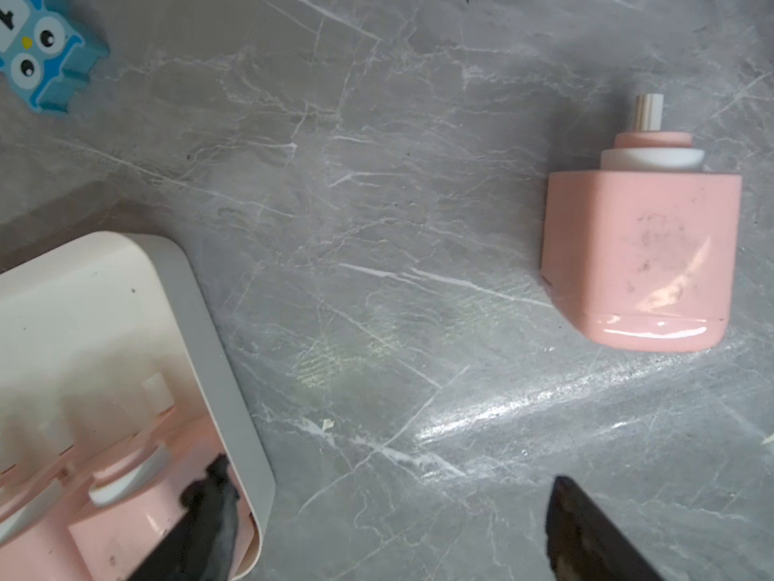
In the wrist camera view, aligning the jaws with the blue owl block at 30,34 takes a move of 192 millimeters left and 72 millimeters up.
